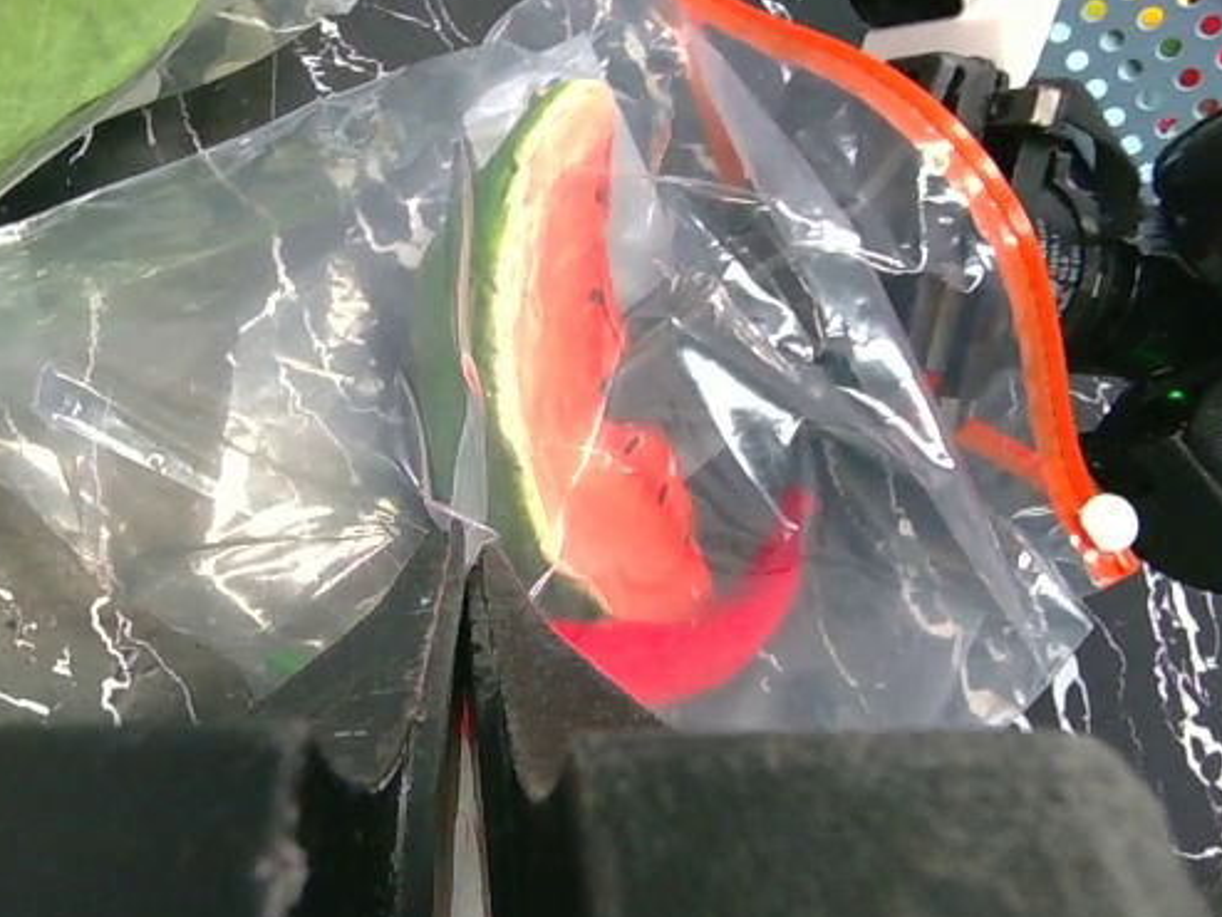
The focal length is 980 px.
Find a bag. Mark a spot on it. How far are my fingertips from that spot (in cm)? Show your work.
Where the fingertips would meet: at (463, 566), depth ≈ 14.9 cm
Bag: at (236, 372), depth ≈ 24.6 cm
Forward = object depth − fingertip depth = 24.6 − 14.9 = 9.7 cm
Right of the fingertips ≈ -5.9 cm
Down from the fingertips ≈ -3.7 cm
Total distance = √(forward² + right² + down²) = √(9.7² + (-5.9)² + (-3.7)²) = 11.9 cm
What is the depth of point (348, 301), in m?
0.26
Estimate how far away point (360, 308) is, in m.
0.26
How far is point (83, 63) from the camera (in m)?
0.19
